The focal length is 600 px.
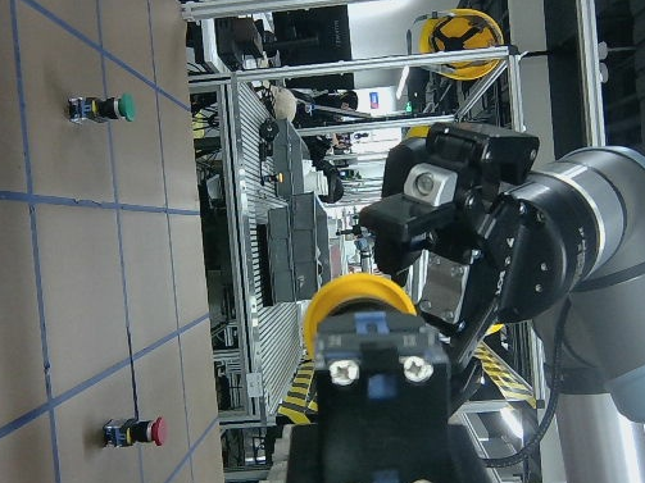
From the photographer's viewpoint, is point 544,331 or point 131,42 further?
point 131,42

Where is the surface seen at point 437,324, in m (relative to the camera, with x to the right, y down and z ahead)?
(0.057, 0.042, 0.297)

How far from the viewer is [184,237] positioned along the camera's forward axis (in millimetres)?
1218

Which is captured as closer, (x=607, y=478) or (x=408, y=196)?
(x=408, y=196)

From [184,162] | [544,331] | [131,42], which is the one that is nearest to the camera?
[544,331]

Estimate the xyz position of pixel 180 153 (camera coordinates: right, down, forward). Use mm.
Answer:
(-291, -181, 1238)

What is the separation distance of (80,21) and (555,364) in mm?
754

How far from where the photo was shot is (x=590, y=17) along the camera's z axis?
1282 mm

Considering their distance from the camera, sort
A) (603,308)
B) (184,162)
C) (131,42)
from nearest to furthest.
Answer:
1. (603,308)
2. (131,42)
3. (184,162)

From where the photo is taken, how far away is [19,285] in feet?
2.12

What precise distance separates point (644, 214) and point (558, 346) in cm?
15.5

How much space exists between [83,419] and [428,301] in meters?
0.60

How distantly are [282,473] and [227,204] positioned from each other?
177.3cm

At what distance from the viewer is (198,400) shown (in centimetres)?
121.0

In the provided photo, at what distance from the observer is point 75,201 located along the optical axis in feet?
2.58

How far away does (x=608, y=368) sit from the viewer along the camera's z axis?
41.9cm

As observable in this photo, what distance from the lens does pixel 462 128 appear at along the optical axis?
307 mm

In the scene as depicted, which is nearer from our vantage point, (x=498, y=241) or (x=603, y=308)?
(x=498, y=241)

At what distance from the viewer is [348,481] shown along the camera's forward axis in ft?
0.45

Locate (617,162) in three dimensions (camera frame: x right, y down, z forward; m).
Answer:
(0.189, -0.051, 0.380)

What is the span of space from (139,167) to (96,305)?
0.29 m

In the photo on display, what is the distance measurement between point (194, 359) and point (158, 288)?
22.5cm

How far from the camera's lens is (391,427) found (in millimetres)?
137
